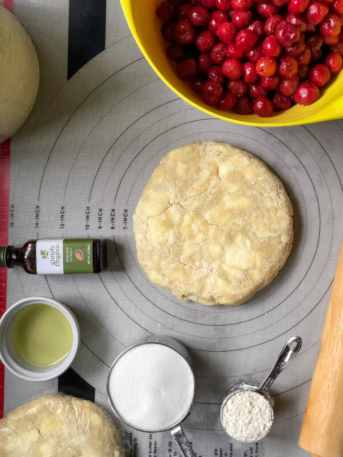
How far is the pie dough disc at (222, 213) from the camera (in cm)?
39.6
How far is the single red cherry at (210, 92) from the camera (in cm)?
35.5
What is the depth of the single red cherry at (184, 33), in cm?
34.7
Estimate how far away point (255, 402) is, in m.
0.392
